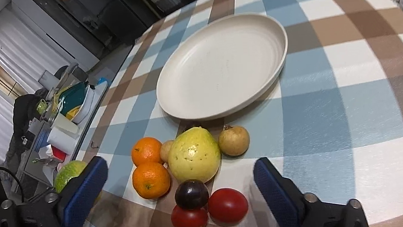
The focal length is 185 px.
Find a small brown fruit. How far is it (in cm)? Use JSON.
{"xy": [233, 140], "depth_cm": 19.0}
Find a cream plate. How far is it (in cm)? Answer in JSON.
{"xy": [282, 63], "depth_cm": 19.6}
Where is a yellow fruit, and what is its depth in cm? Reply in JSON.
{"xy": [193, 158], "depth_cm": 18.5}
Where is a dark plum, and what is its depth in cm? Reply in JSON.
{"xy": [191, 193], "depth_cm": 16.1}
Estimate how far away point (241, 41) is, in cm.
31.5
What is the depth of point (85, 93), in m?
1.022
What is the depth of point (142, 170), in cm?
21.6
